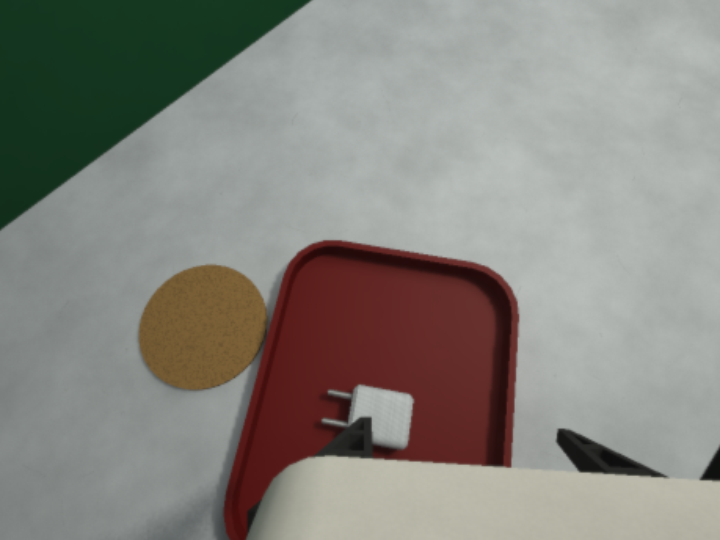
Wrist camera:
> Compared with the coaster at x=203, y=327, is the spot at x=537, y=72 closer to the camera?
no
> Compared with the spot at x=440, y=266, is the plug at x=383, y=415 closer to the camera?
yes
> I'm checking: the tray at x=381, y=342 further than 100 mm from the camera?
yes
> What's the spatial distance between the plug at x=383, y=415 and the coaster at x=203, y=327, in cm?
Around 15.0 cm, point to point.
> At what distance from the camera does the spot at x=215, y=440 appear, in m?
The camera is 0.272 m from the spot at x=215, y=440.
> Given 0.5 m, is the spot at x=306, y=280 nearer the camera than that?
yes
